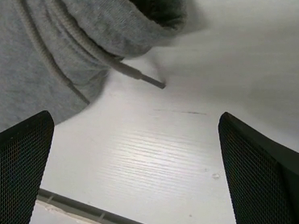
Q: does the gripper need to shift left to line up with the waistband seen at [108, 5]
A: Yes
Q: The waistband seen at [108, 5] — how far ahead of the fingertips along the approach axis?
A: About 0.027 meters, forward only.
